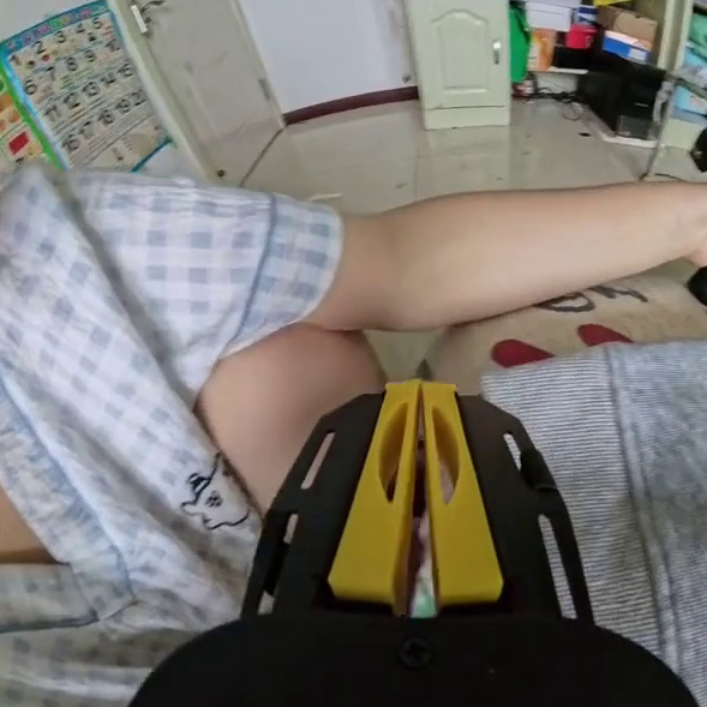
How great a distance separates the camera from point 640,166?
44.29 inches

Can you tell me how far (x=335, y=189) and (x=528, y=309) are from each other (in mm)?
1510

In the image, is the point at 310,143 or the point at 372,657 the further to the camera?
the point at 310,143

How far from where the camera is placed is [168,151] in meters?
1.361

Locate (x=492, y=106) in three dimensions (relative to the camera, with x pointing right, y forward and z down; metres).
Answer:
(0.664, 1.471, -1.359)

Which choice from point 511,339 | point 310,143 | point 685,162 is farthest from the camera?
point 310,143

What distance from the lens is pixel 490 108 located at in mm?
1484

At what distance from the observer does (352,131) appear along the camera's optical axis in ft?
6.216

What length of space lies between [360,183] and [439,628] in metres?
1.685

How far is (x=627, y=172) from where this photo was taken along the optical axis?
3.673 ft

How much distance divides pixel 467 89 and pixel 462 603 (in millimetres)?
2057

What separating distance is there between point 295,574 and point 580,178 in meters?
1.683

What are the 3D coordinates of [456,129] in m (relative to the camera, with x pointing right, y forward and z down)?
(0.503, 1.612, -1.257)

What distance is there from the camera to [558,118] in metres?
1.491

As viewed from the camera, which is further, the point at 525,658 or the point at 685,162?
the point at 685,162

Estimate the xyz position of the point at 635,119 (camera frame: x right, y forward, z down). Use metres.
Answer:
(1.341, 1.116, -1.289)

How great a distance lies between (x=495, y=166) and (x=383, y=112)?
3.561 ft

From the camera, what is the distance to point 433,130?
1.654 metres

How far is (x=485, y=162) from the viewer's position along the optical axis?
4.462 ft

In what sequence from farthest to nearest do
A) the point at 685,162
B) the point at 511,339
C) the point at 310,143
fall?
the point at 310,143, the point at 685,162, the point at 511,339

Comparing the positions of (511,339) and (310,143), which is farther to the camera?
(310,143)

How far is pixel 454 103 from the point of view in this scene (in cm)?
151.3
